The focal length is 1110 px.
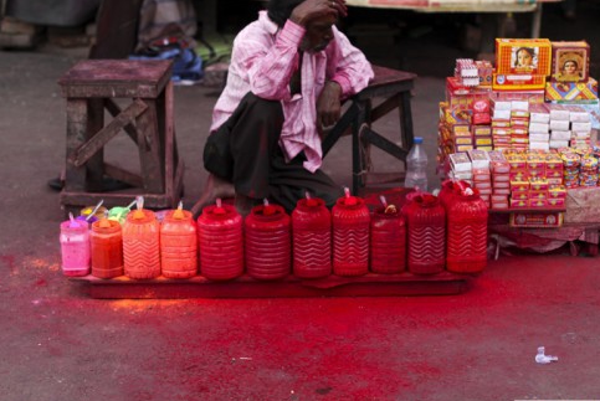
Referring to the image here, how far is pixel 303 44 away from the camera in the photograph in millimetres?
5178

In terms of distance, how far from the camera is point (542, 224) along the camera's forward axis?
5.35 m

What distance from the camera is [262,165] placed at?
5196mm

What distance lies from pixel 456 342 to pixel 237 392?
971 mm

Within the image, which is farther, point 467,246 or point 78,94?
point 78,94

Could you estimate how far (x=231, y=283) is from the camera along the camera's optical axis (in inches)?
196

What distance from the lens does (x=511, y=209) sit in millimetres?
5259

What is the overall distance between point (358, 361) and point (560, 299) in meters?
1.11

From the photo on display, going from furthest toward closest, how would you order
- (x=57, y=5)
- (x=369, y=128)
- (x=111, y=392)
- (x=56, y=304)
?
1. (x=57, y=5)
2. (x=369, y=128)
3. (x=56, y=304)
4. (x=111, y=392)

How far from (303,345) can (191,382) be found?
0.52 m

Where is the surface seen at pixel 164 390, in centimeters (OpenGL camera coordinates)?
(-51, -72, -425)

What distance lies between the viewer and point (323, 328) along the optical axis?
4.73 metres

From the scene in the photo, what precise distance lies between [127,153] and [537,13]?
3.62 m

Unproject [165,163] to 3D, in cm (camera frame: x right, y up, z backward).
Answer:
(-72, 20, -602)

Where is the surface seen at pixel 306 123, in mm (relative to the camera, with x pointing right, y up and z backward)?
(30, 372, -5375)

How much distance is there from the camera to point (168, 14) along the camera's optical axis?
30.8 ft

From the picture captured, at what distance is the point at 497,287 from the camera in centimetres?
514

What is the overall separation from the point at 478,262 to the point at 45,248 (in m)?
2.20

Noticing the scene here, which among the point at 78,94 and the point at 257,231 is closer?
the point at 257,231

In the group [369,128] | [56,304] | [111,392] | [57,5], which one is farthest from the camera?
[57,5]

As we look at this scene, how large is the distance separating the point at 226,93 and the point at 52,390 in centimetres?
173

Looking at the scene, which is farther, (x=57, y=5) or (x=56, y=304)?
(x=57, y=5)

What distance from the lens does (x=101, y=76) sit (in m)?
5.84
